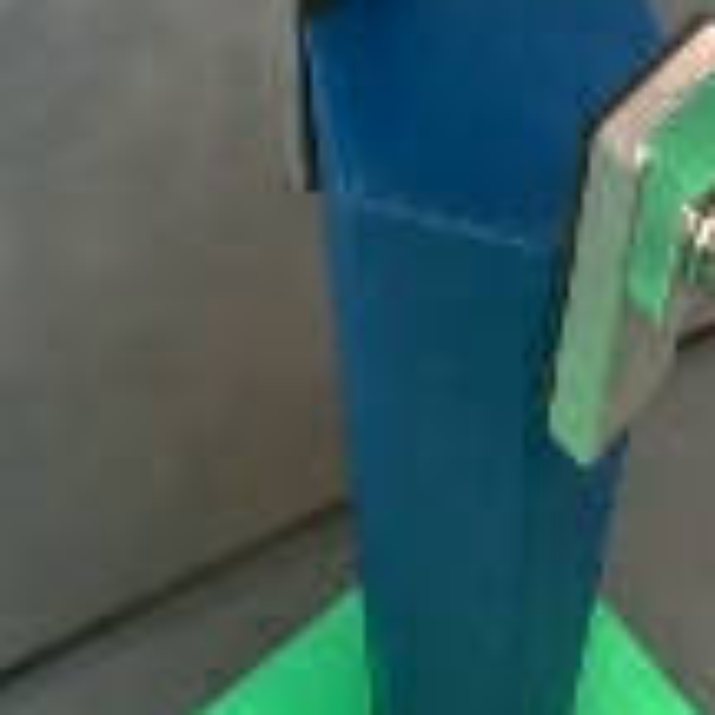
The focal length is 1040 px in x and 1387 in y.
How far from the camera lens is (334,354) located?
1.136 ft

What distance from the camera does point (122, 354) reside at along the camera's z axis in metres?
0.33

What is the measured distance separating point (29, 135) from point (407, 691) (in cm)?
19.3

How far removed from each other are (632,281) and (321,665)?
166 mm

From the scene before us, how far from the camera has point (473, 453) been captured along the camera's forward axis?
0.487ft

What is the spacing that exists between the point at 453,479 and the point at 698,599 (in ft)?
0.65

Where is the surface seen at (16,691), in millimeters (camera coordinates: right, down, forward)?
(-107, 79, 323)

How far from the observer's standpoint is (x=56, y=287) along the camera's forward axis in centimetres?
32.5

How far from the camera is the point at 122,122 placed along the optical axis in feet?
1.08

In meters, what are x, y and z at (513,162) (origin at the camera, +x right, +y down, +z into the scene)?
(0.020, -0.018, 0.131)

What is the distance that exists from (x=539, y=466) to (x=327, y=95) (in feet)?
0.16

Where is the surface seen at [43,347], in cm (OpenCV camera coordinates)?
(-9.6, -0.2, 32.4)

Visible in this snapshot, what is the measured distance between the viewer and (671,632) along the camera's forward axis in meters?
0.32

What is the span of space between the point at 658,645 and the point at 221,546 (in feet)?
0.46

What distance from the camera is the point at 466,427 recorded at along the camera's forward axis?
14.6cm

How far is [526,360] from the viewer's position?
0.14 m

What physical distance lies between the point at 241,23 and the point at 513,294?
22.9 cm

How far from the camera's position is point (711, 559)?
0.33 m
